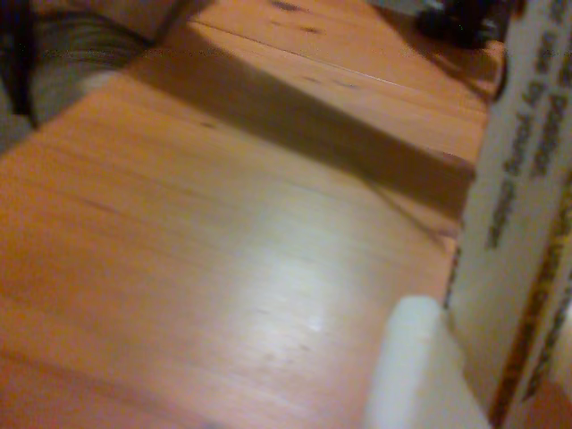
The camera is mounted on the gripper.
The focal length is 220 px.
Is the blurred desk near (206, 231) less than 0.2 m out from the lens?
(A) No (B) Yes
(B) Yes
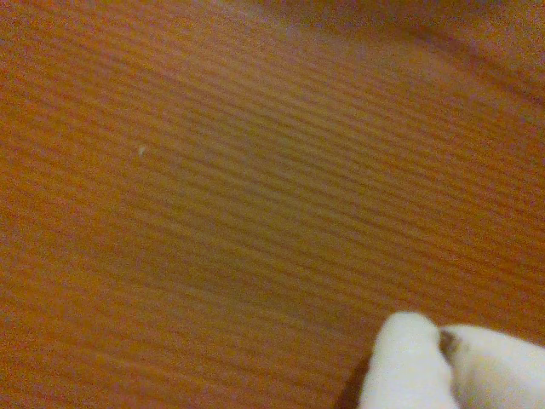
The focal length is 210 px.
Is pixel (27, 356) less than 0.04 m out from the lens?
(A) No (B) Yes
(A) No
